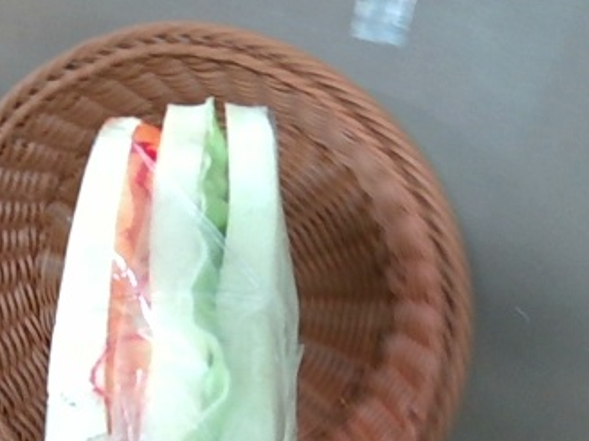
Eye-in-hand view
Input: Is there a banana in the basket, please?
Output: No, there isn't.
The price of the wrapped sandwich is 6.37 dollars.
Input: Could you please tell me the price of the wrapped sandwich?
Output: It is 6.37 dollars.
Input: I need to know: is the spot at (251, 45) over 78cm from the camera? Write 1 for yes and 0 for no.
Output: 0
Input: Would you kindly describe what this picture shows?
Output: A sandwich in clear wrapping, with white bread and red and green fillings, lies in a round brown wicker basket on a grey surface.
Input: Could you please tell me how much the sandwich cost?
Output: Sorry, the photo can't show that.
